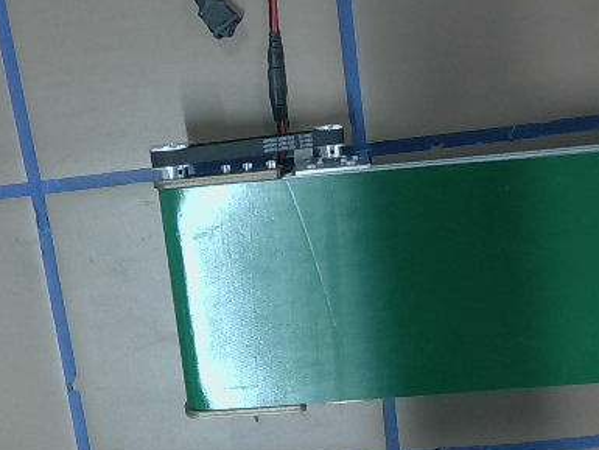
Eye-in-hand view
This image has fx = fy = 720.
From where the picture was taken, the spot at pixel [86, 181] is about 525 mm away.
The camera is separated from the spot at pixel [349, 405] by 551 mm.
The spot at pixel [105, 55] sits 506 mm from the camera.
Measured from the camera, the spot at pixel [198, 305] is 464 mm away.
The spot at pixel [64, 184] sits 527 mm from the camera.
